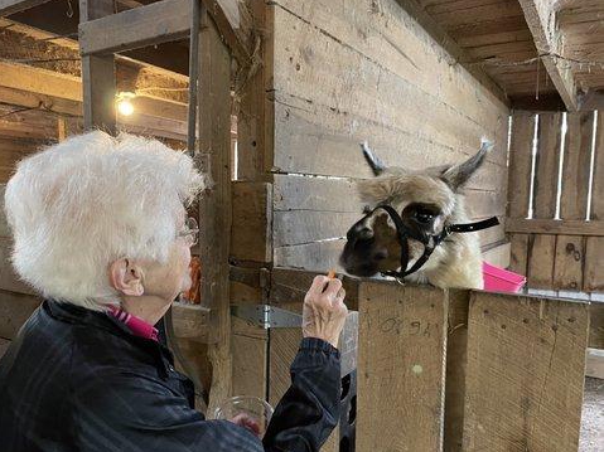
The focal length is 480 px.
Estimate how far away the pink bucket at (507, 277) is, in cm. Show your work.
Edges: (482, 268), (525, 284)
True size ≈ 25.3 cm
Apparent size = √((525 − 482)² + (284 − 268)²) = 46 px
Depth = focal length × true size ÷ apparent size = 480 × 25.3 ÷ 46 = 264.0 cm
